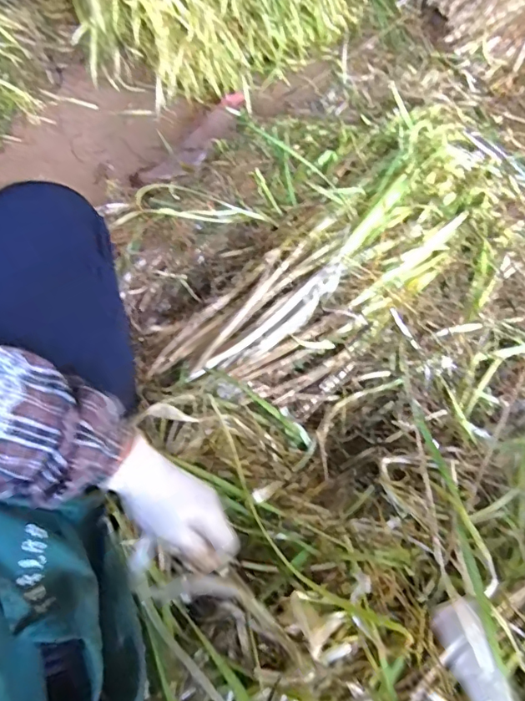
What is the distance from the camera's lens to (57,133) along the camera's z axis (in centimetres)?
98.2

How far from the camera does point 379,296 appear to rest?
69.9 centimetres

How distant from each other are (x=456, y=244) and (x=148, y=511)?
0.609 meters

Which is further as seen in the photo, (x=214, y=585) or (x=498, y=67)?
(x=498, y=67)

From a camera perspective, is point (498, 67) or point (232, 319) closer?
point (232, 319)

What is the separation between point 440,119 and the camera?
903 mm

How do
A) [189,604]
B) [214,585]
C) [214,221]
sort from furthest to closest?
[214,221], [189,604], [214,585]

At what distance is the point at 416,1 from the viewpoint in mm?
1058

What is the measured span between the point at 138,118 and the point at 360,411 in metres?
0.726

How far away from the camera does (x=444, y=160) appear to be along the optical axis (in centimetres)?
80.8

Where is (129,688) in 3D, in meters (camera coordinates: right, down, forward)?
(-0.097, 0.247, 0.374)

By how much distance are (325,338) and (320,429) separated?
123 millimetres

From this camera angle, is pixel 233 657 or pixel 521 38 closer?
pixel 233 657

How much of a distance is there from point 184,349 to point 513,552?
1.501 ft

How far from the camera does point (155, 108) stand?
0.968 metres

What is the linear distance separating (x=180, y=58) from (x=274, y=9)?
21.2 cm

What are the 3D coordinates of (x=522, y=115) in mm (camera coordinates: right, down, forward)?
(529, -478, 978)

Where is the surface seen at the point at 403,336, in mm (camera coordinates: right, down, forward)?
(201, -21, 697)

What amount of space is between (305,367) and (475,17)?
0.843m

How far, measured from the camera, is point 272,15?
0.913 meters

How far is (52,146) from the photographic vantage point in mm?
978

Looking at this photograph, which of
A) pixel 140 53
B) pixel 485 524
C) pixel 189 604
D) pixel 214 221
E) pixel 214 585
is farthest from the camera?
pixel 140 53

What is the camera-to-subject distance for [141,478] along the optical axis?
405 millimetres
